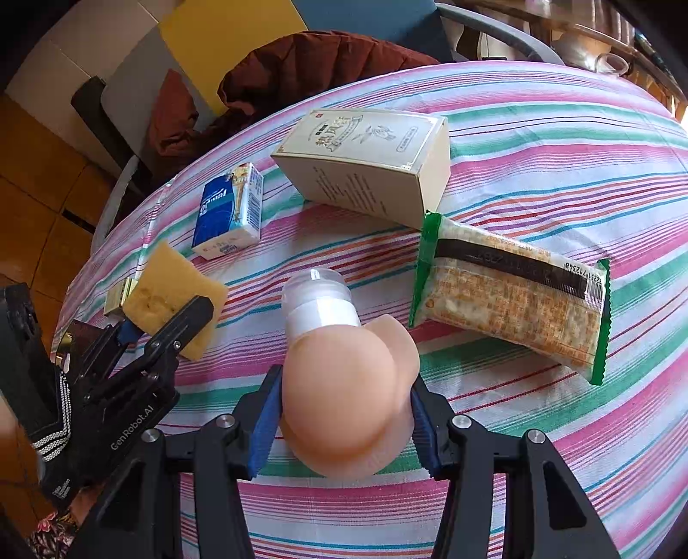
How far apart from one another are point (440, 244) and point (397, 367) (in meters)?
0.06

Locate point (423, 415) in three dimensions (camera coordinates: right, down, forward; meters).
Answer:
(0.028, 0.040, 0.083)

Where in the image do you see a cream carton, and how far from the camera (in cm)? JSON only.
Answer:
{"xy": [365, 164], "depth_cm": 11.5}

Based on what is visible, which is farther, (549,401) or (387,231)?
(387,231)

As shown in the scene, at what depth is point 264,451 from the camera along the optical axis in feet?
0.25

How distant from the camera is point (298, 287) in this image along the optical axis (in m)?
0.13

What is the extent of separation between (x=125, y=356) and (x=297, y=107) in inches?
13.50

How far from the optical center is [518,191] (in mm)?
131

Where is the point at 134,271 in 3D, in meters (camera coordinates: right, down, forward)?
(-0.263, -0.036, 0.257)

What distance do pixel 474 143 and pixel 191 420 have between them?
0.957 ft

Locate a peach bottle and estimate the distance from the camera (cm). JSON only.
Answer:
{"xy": [344, 387], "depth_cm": 9.1}

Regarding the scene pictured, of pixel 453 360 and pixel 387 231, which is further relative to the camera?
pixel 387 231

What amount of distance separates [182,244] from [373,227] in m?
0.19

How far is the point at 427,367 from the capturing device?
0.401 feet

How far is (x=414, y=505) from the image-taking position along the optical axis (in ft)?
0.32

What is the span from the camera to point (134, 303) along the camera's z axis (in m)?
0.14

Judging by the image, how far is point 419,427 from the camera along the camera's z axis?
0.09 m

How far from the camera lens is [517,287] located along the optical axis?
0.10 metres
